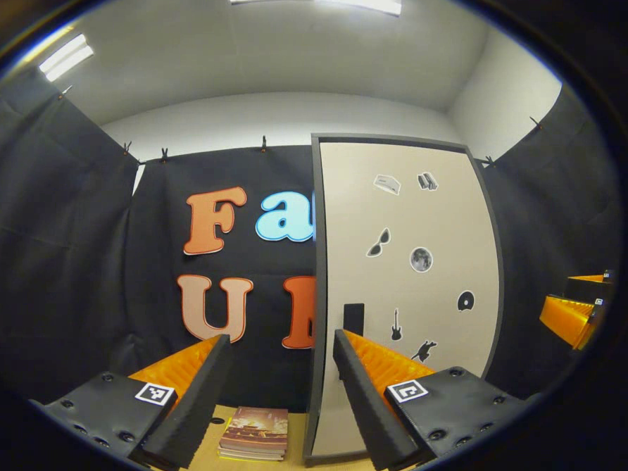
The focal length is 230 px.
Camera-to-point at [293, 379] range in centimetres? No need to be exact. 69 centimetres
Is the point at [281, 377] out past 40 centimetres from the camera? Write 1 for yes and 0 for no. 1
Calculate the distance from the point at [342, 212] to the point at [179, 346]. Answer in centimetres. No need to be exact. 89 centimetres
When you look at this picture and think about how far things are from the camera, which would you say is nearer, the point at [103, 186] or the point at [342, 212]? the point at [342, 212]
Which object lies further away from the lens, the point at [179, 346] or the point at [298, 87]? the point at [298, 87]
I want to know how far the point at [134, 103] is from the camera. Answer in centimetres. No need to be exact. 144 centimetres
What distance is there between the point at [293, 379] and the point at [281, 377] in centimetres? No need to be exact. 5 centimetres
